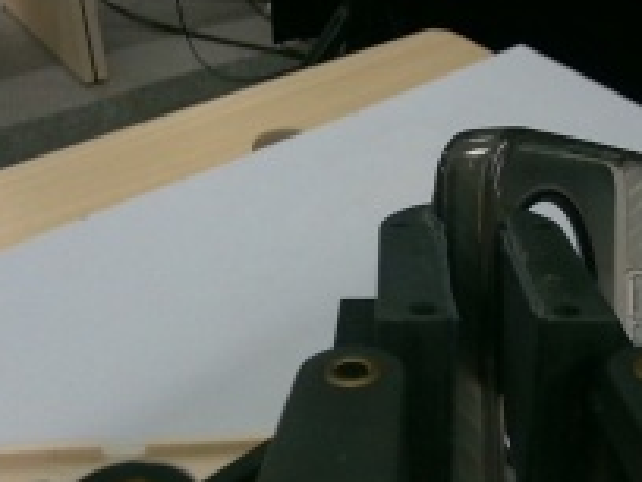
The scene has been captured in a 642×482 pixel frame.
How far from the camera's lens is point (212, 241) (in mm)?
395

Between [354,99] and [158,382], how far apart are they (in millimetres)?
307

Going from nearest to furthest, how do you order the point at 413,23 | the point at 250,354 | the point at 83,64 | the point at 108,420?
the point at 108,420 < the point at 250,354 < the point at 413,23 < the point at 83,64

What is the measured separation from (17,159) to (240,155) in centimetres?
123.1

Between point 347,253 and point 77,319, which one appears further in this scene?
point 347,253

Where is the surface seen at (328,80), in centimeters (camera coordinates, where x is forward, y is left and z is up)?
(57.4, -0.8, 13.5)

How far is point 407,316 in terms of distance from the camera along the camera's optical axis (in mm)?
79

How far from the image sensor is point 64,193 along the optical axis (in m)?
0.454

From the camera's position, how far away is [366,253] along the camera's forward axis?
392 mm

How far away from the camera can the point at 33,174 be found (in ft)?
1.536

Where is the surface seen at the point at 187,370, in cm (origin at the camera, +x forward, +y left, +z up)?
(32.9, 6.1, -6.0)

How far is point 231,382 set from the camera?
1.065 ft

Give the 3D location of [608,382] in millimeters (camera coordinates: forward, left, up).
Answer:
(69, -30, -15)

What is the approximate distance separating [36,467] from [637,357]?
0.276 meters

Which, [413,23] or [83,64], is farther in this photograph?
[83,64]

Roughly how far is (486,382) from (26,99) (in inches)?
72.38

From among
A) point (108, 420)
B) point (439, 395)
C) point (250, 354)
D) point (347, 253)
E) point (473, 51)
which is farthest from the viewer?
point (473, 51)

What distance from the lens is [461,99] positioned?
51.8 centimetres

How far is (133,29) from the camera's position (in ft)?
6.628

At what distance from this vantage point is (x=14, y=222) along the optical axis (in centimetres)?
43.3

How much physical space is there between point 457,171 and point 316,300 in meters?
0.259

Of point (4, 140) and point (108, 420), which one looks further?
point (4, 140)

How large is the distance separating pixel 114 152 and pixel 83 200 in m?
0.053
